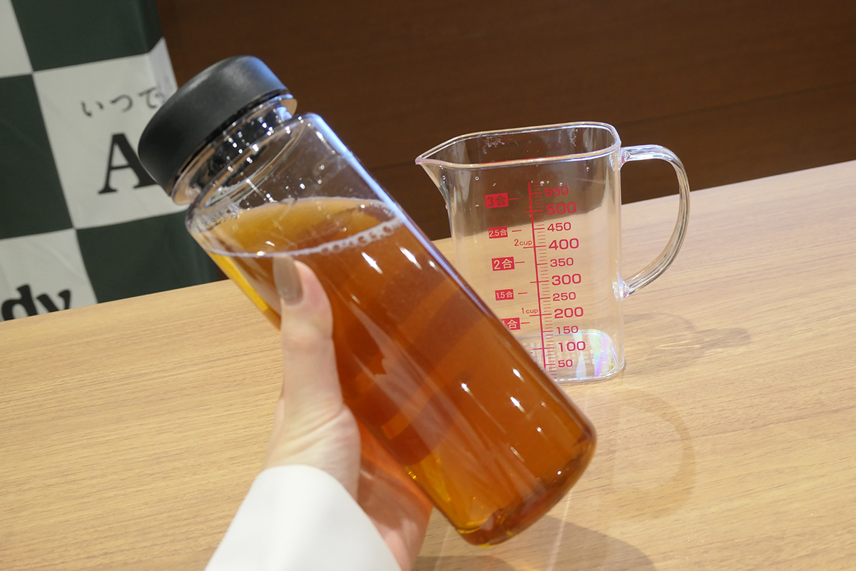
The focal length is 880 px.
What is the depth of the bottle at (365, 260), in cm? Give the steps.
Opposite edges: (178, 88), (548, 507)
Real size ≈ 21.0 cm
Size in pixels = √((548 − 178)² + (507 − 88)²) = 559 px
Distance from the camera = focal length × real size ÷ size in pixels = 880 × 21.0 ÷ 559 = 33.1 cm
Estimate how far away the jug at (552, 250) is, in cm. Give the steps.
Opposite edges: (416, 161), (680, 161)
Real size ≈ 14.9 cm
Size in pixels = 680 − 416 = 264 px
Distance from the camera = focal length × real size ÷ size in pixels = 880 × 14.9 ÷ 264 = 49.7 cm
